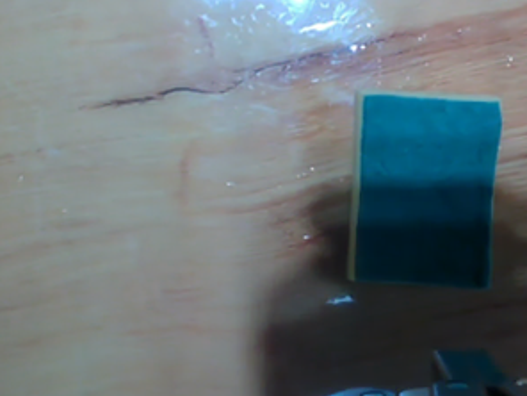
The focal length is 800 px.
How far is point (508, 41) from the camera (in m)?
0.412
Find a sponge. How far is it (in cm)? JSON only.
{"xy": [426, 134], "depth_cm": 41.4}
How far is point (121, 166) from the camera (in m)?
0.416
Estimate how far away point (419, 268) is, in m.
0.428
